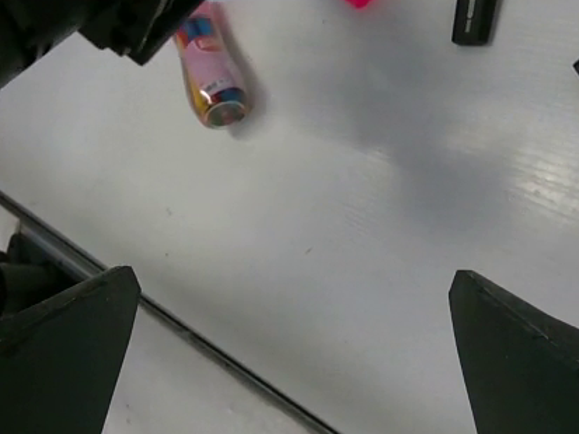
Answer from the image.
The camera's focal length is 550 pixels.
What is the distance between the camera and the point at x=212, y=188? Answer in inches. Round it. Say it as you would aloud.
Nineteen inches
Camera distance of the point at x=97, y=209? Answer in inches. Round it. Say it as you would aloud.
Twenty-three inches
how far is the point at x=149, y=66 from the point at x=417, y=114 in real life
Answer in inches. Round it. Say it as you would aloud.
Twelve inches
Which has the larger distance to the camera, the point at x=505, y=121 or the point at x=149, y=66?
The point at x=149, y=66
